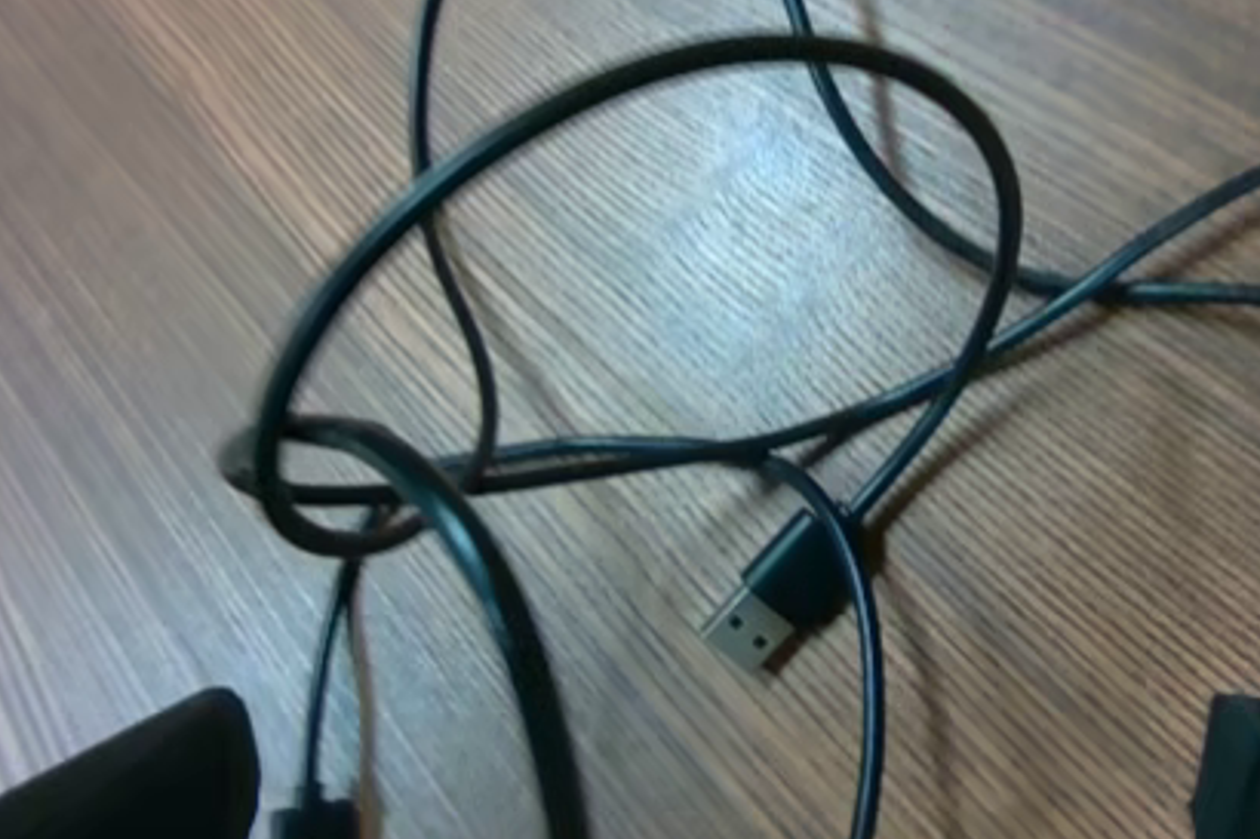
1. Find the true width of the plug at pixel (791, 594).
1.5 centimetres
2. What is the length of the plug at pixel (791, 594) at its widest or tallest, whichever is longer?
2.9 centimetres
3. What's the range from the camera to the plug at pixel (791, 594)?
17.4 centimetres
